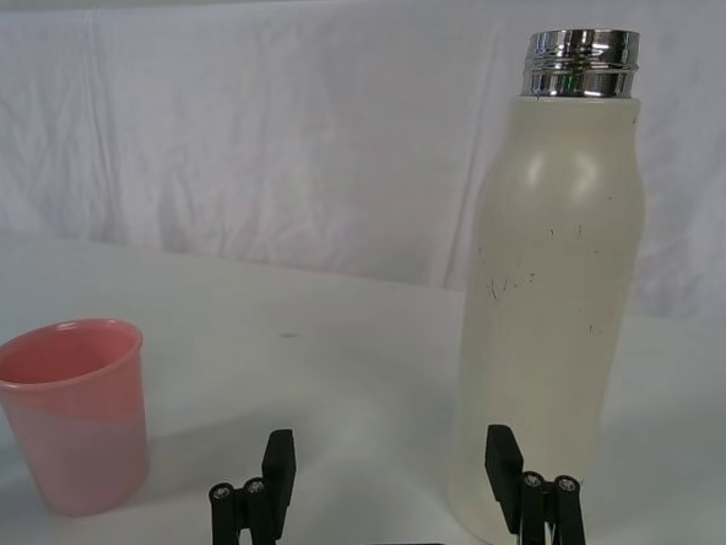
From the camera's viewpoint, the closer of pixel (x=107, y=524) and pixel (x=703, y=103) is pixel (x=107, y=524).
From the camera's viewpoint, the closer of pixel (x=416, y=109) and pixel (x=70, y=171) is pixel (x=416, y=109).
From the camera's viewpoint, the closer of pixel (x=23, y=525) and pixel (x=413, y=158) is pixel (x=23, y=525).
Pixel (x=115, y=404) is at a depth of 23.1 centimetres.
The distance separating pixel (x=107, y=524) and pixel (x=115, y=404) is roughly 6.5 centimetres.
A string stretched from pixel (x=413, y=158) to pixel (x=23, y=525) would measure 47.6 centimetres.
